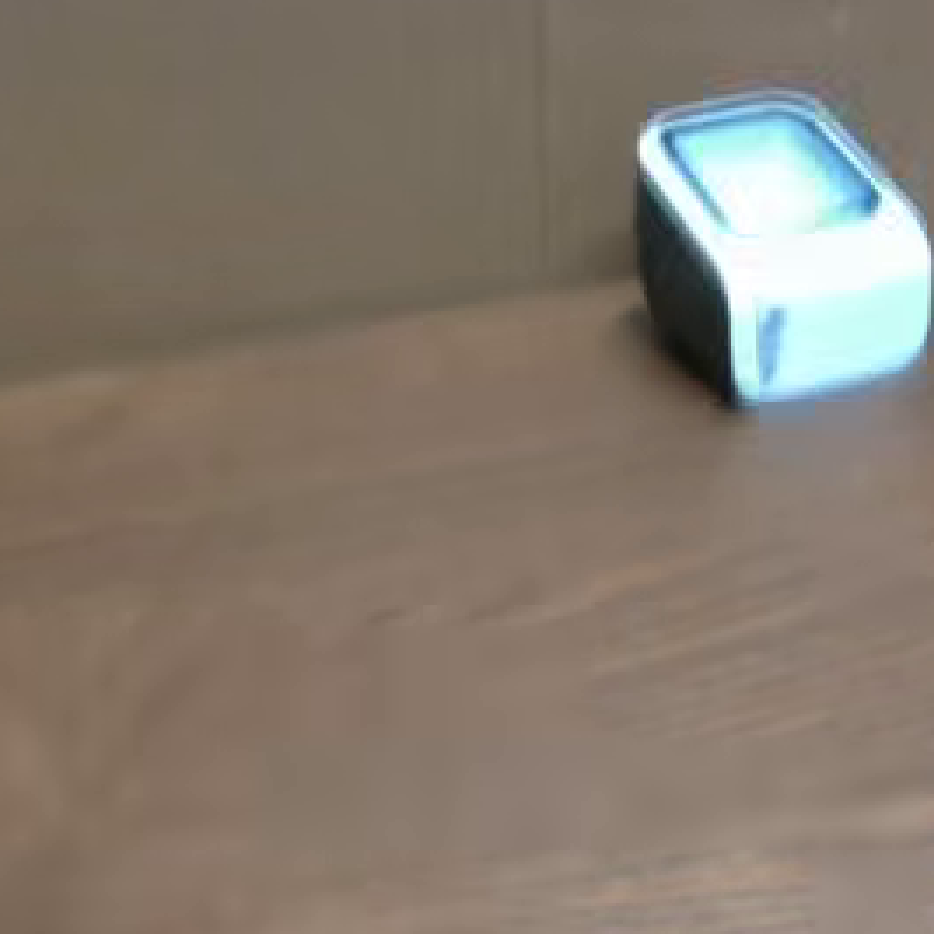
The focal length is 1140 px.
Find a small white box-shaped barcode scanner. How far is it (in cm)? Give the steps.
Location: (774, 222)
Edge pixels: (640, 268), (923, 221)
Span in the image = sqrt((923 - 640)**2 + (268 - 221)**2) = 287 px
Real span ~ 11.6 cm
Distance from the camera = focal length * real span / span in the image = 1140 * 11.6 / 287 = 46.1 cm
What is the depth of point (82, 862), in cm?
31.2
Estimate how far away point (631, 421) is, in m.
0.478
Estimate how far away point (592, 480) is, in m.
0.442
